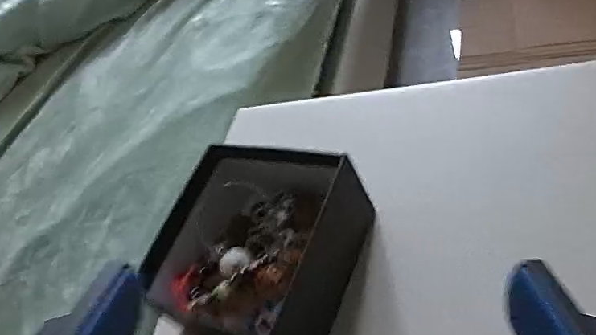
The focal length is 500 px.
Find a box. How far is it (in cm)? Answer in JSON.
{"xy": [336, 283], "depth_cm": 27.2}
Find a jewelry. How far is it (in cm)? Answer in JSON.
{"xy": [244, 252], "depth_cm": 28.8}
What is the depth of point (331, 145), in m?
0.367
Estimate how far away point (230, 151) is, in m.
0.321
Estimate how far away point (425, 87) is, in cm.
36.9
